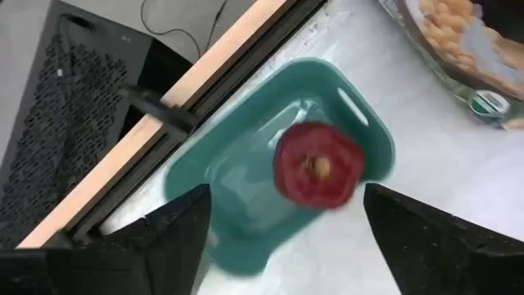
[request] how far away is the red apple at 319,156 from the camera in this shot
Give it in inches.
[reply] 6.2 inches
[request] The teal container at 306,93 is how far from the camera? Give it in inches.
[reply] 8.5 inches
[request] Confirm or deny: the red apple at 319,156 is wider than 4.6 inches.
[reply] No
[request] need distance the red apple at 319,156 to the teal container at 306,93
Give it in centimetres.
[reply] 7.8 centimetres
